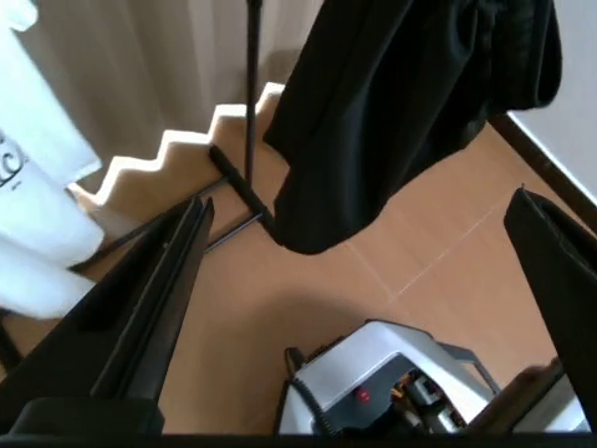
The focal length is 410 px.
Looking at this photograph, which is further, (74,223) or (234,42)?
(234,42)

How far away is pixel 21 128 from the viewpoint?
27.67 inches

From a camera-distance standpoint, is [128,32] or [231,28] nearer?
[128,32]

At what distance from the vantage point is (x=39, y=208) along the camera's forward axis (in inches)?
25.87

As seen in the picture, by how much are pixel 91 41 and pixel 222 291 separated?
69.5cm

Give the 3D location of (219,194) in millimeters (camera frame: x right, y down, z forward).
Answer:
(-247, -94, 1314)

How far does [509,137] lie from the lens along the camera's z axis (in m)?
1.540

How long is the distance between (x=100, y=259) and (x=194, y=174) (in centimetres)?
37.3

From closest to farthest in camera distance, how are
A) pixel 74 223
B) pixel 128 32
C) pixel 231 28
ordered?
pixel 74 223 → pixel 128 32 → pixel 231 28

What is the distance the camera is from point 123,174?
4.272ft

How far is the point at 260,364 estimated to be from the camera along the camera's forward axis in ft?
3.734

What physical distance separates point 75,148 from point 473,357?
1035 mm

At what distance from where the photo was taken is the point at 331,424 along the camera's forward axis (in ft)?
2.847

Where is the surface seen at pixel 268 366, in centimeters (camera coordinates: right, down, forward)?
(-8.3, 39.3, 113.9)

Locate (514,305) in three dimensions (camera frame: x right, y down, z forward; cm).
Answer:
(71.2, 26.9, 129.5)

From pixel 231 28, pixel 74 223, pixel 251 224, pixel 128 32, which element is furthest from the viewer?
pixel 251 224

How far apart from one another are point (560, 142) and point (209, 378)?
139.9 centimetres

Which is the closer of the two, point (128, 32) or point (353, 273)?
point (128, 32)

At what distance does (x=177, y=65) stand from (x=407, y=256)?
2.864 ft

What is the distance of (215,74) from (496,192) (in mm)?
1059

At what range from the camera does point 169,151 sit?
1.357m

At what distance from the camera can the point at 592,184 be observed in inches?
53.93

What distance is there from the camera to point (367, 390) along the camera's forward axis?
35.65 inches
